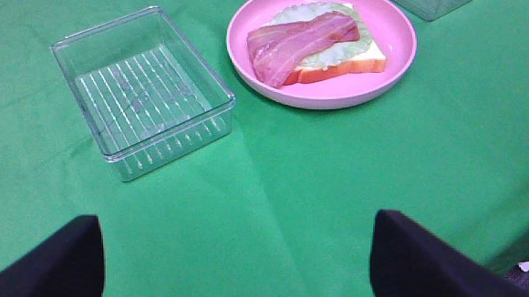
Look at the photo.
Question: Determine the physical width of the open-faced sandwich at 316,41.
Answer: 5.5 inches

